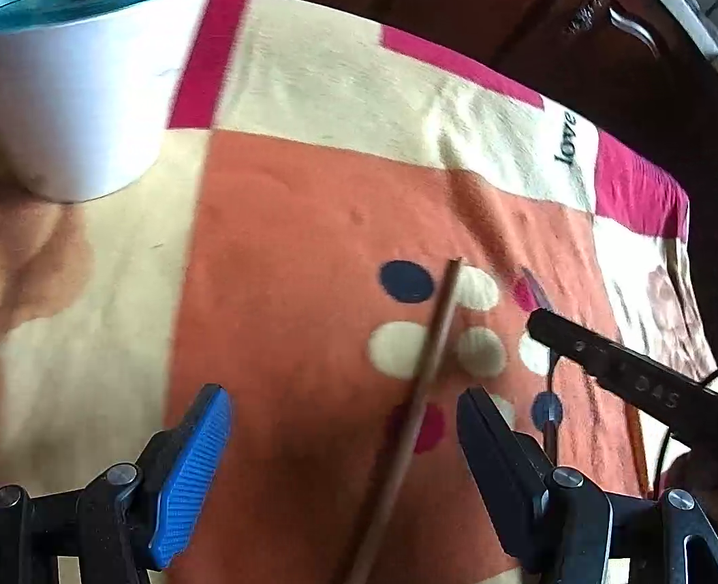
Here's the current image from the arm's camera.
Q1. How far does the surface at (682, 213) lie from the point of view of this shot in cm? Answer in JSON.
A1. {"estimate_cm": 43.6}

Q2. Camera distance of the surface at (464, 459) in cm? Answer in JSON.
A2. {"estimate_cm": 20.7}

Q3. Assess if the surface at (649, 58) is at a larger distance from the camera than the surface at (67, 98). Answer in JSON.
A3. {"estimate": true}

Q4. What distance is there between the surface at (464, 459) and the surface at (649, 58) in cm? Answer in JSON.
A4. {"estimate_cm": 96.8}

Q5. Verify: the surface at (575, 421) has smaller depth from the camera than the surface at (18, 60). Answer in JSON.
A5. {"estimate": false}

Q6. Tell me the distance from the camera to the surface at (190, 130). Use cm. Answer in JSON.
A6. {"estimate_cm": 22.3}

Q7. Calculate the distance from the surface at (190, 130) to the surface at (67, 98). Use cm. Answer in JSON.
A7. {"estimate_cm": 11.2}

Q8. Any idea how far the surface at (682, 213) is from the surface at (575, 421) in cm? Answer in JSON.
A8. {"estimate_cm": 39.1}

